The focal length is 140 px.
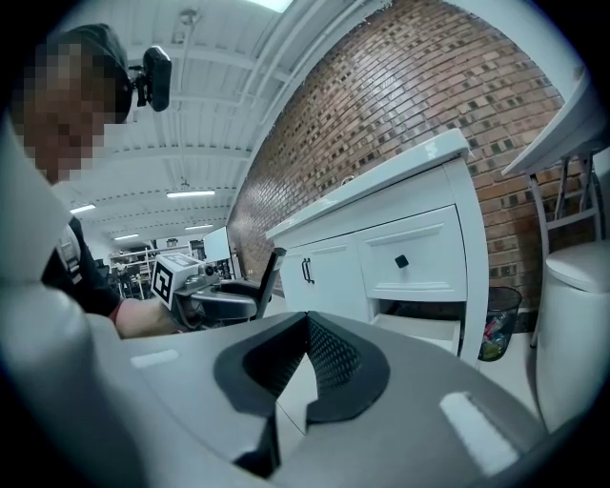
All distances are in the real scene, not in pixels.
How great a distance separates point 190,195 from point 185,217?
1.100 meters

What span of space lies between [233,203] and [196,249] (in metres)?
2.181

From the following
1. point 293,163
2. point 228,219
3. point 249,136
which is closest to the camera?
point 293,163

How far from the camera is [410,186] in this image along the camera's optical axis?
0.289 meters

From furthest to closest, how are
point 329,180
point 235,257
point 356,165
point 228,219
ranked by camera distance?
point 228,219
point 235,257
point 329,180
point 356,165

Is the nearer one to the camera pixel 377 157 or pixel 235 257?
pixel 377 157

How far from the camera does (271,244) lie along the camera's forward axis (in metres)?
2.135

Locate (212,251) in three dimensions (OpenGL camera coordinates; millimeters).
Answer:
(-2763, -250, -3783)

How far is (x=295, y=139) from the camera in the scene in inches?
52.59

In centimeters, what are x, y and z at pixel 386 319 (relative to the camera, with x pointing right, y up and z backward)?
(26.8, -25.8, -41.2)

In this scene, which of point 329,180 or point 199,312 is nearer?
point 199,312

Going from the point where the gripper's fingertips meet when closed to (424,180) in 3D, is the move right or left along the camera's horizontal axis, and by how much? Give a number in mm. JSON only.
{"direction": "right", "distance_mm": 277}

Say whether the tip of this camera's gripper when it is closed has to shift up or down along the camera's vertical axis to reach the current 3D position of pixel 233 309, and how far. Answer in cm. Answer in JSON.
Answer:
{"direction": "down", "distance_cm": 3.3}

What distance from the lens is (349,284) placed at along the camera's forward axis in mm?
492

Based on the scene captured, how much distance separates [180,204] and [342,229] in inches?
189.11

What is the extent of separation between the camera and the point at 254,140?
87.68 inches

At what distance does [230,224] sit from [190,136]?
2.786 meters

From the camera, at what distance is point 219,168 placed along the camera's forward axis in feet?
8.725

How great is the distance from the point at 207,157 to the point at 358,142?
2.888 meters

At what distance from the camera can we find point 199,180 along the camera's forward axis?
9.389ft

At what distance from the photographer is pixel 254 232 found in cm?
276.7

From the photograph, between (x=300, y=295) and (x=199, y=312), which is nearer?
(x=199, y=312)

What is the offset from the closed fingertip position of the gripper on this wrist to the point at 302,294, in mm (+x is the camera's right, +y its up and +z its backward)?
(-14, -234, -654)

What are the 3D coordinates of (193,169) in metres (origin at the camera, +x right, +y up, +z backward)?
(-2.416, 1.581, -2.435)

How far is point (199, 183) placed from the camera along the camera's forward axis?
2961 millimetres

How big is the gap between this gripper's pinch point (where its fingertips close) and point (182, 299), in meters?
0.186

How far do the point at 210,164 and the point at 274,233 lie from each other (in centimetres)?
290.7
